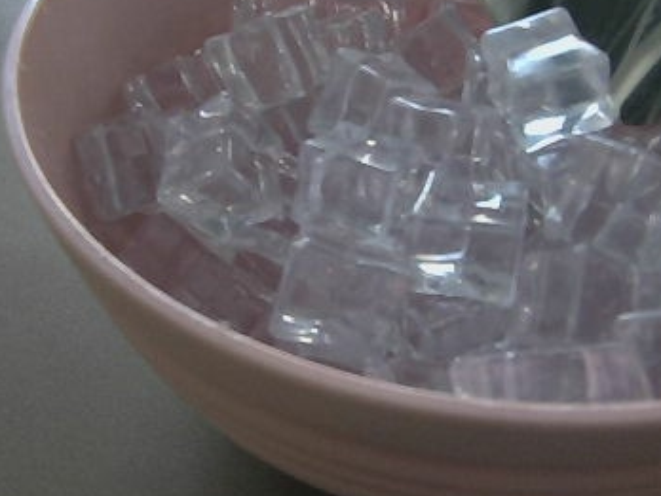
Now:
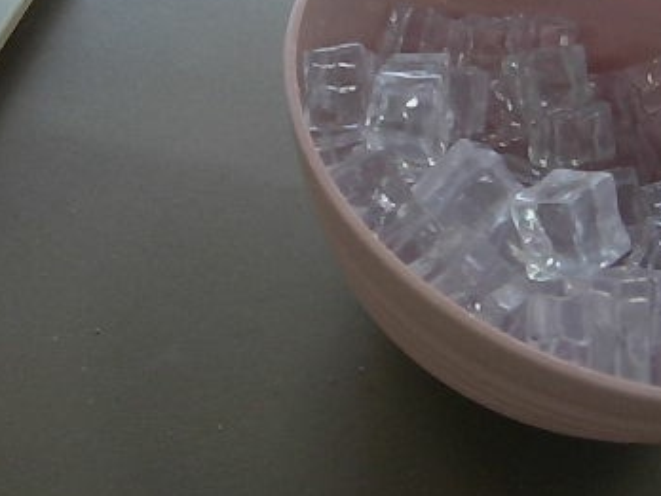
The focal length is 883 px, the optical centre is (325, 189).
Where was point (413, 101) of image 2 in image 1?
moved
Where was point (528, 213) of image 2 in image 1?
moved
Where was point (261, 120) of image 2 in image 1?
hidden
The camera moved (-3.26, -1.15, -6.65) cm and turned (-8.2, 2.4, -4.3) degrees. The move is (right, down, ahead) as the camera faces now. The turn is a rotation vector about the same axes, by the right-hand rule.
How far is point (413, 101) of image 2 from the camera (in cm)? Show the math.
Match in image 1: it moved, so can't triangulate
Estimated depth ~ 26.5 cm
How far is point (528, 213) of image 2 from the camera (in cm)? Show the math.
Match in image 1: it moved, so can't triangulate
Estimated depth ~ 24.4 cm
